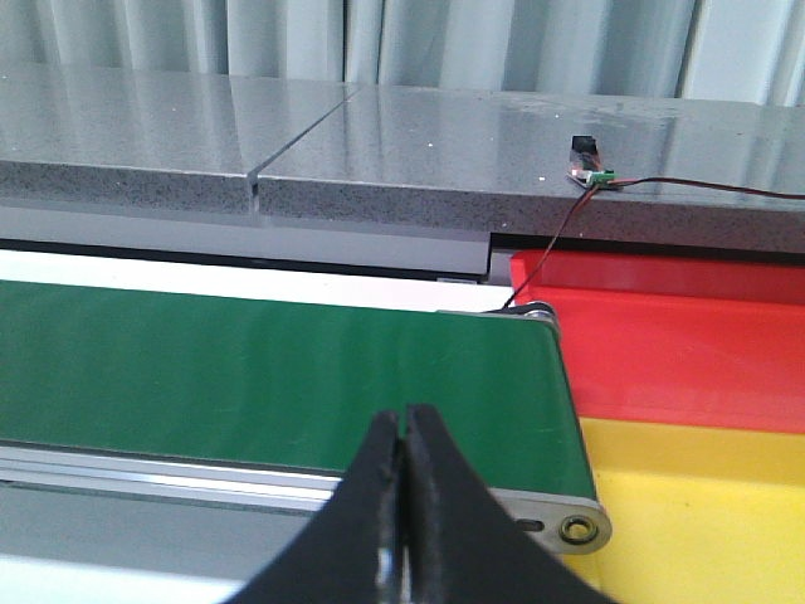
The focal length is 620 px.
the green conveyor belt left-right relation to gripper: left
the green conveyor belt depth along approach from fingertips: 19.3 centimeters
